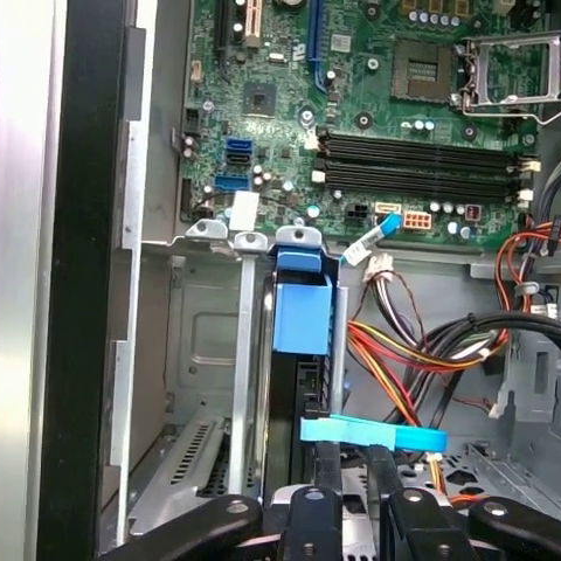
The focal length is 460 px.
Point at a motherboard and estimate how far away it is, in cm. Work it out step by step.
Position in the image: (323, 102)
Edge pixels: (185, 103), (536, 126)
Span in the image = √((536 - 185)² + (126 - 103)²) = 352 px
Real span ≈ 24.2 cm
Depth = focal length · real span / span in the image = 460 · 24.2 / 352 = 31.6 cm
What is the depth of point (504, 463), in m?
0.324
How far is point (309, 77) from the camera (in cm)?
31.2
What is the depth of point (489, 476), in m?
0.296
